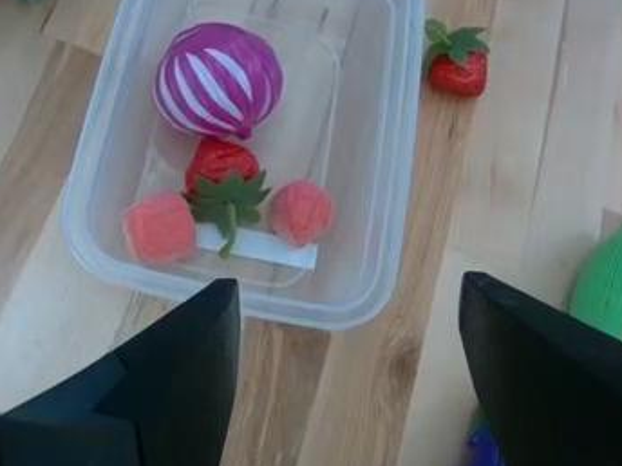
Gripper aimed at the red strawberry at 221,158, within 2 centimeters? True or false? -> False.
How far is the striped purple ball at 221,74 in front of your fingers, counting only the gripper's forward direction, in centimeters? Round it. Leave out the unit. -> 13
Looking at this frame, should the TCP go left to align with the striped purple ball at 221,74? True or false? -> True.
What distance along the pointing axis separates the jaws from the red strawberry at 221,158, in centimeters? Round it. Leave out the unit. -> 13
